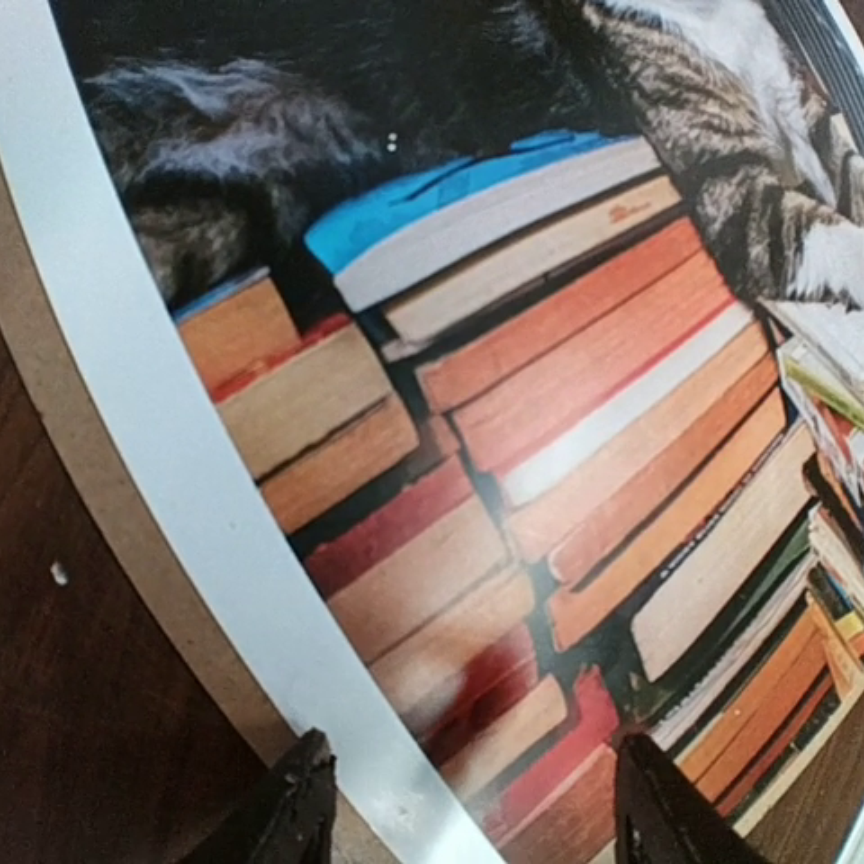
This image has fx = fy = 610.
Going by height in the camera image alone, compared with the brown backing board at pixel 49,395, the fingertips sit lower.
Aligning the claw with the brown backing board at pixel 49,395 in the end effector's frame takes 6.5 cm to the left and 6.2 cm up.
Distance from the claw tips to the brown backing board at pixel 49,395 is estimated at 9.1 cm.
